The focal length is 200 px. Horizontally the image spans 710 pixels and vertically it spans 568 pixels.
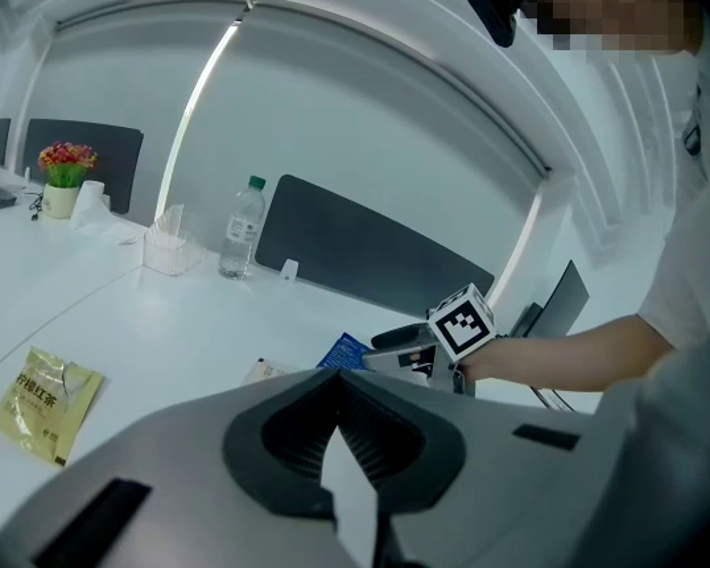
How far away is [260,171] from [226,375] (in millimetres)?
702

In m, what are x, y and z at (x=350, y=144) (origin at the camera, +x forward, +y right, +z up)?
(0.650, -0.009, 0.521)

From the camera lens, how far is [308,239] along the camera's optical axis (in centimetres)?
47.8

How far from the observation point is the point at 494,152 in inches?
30.21

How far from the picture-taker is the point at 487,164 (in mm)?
784

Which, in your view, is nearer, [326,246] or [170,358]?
[170,358]

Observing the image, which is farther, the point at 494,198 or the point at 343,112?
the point at 494,198

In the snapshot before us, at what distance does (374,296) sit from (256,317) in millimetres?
359

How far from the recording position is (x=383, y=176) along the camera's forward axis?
72.0 cm

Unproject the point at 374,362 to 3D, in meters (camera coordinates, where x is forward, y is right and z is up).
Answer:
(0.300, 0.031, -0.122)

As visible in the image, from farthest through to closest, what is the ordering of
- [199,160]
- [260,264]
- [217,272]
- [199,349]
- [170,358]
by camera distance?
[199,160]
[260,264]
[217,272]
[199,349]
[170,358]

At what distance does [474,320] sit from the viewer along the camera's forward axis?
0.232 meters

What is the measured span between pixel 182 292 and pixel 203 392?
0.197 m

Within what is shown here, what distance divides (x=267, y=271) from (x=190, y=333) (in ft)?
0.980

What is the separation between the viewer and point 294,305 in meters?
0.411

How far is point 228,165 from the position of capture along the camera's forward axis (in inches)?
22.90

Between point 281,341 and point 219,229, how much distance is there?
62.9cm

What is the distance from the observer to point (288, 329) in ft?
1.083

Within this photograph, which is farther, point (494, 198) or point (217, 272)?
point (494, 198)

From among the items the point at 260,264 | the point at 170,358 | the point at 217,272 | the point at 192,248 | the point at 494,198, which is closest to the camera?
the point at 170,358

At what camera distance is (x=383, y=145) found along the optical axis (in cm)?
67.4

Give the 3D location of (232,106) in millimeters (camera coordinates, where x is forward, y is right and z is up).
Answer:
(495, -438, 655)

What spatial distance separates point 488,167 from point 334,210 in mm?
868
